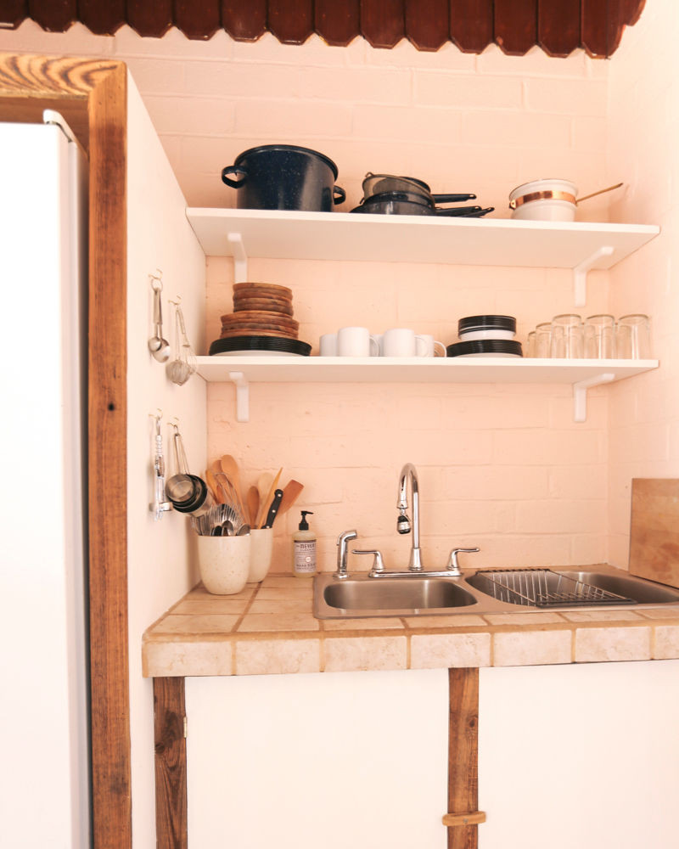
1. If I'm looking through this camera, how far away is the metal ladle @ (x=158, y=339)? Use a full sentence.
The range from the camera to the metal ladle @ (x=158, y=339) is 5.3 feet.
2. If I'm looking through this camera, how far away is the spot at pixel (x=326, y=397)? Use a full sentence.
The range from the camera to the spot at pixel (x=326, y=397) is 7.2 feet.
3. If I'm looking through this camera, how far away is the frying pan @ (x=412, y=205)? Use a full sentence.
The range from the camera to the frying pan @ (x=412, y=205) is 6.5 feet.
